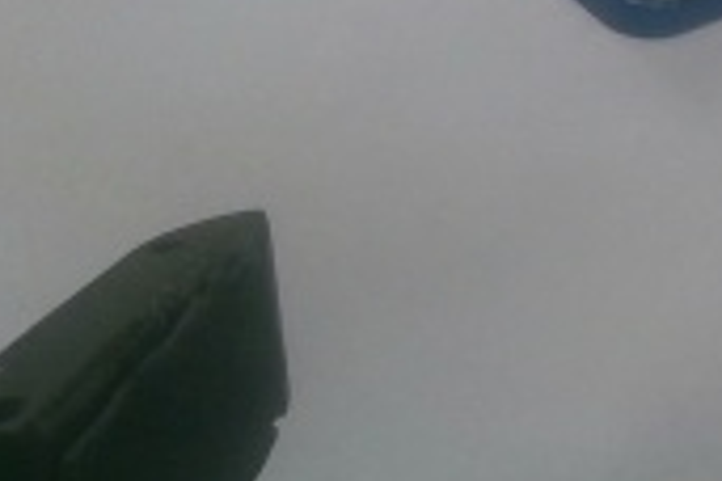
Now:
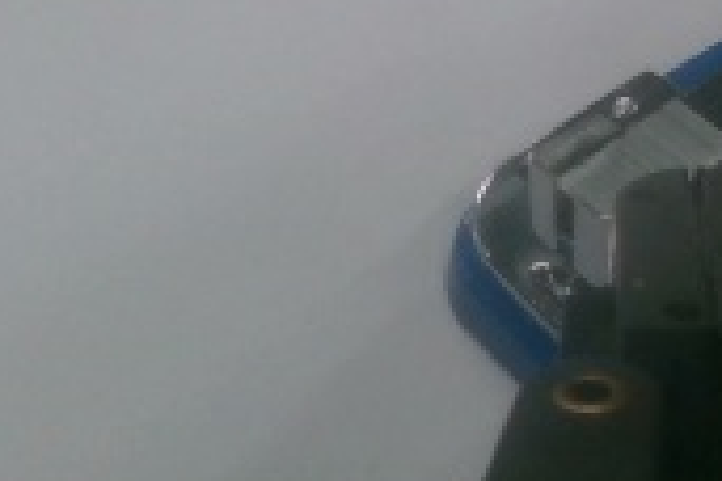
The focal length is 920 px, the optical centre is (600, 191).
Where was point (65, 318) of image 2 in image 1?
out of view
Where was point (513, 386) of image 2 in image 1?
out of view
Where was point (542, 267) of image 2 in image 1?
out of view
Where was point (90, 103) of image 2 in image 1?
out of view
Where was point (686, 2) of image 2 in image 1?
out of view
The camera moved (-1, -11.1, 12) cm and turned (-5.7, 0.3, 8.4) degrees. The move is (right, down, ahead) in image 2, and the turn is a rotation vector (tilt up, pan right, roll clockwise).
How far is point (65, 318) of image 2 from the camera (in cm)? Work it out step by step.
Same point in image 1: out of view, so can't triangulate
Depth ≈ 14.4 cm
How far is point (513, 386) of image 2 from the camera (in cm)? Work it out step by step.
Same point in image 1: out of view, so can't triangulate
Depth ≈ 13.9 cm
